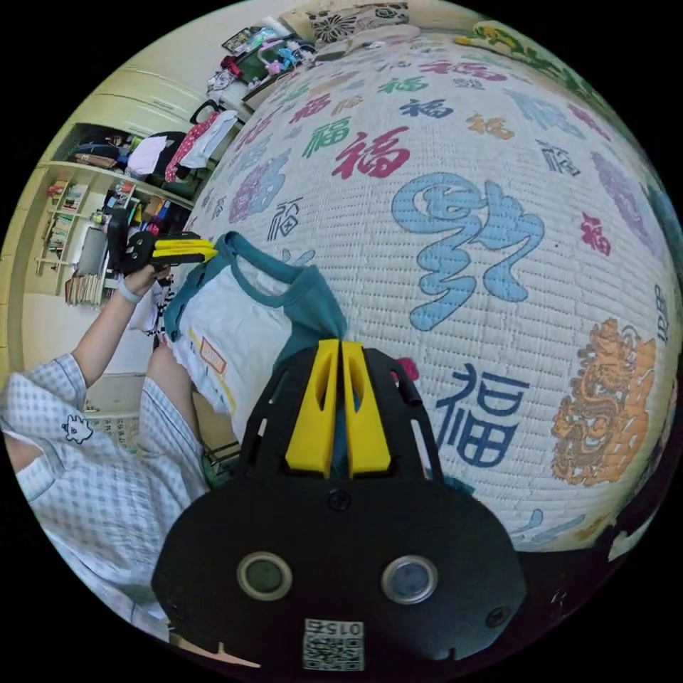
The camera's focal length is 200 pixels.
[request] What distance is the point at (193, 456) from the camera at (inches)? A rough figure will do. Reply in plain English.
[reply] Its depth is about 14 inches.
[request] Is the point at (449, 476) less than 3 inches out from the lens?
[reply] No.
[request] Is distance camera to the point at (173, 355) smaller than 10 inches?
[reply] No.
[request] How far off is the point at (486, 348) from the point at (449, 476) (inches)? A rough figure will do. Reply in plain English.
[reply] They're about 5 inches apart.
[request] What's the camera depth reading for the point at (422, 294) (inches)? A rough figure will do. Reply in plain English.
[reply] About 7 inches.
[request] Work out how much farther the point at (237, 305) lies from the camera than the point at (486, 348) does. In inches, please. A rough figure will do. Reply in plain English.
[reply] The point at (237, 305) sits 5 inches further back.
